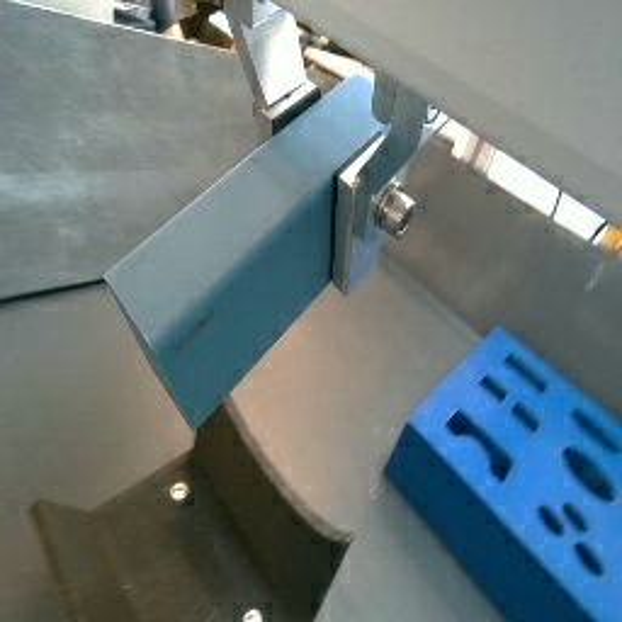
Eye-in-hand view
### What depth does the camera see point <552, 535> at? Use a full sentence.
Point <552, 535> appears at a camera distance of 0.264 m.

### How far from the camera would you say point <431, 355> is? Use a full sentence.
Point <431, 355> appears at a camera distance of 0.469 m.

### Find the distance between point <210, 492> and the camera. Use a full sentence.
In this image, the depth of point <210, 492> is roughly 0.256 m.

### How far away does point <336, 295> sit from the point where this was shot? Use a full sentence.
The camera is separated from point <336, 295> by 0.495 m.

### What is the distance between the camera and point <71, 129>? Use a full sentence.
From where the picture was taken, point <71, 129> is about 0.363 m away.

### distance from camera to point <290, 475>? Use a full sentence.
Point <290, 475> has a depth from the camera of 0.295 m.

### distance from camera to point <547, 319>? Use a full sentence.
Point <547, 319> appears at a camera distance of 0.491 m.

